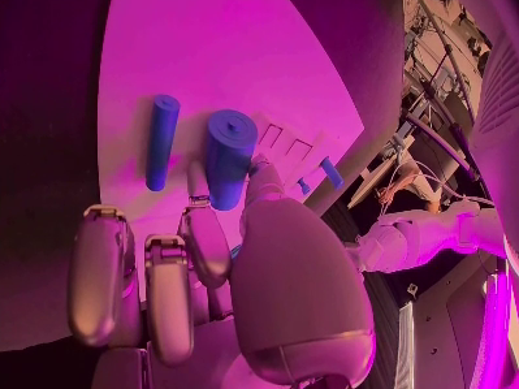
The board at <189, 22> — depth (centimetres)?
6.3
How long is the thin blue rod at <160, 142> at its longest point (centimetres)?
5.0
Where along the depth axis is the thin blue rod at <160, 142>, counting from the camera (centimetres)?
8.6
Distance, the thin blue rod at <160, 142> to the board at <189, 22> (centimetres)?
5.1
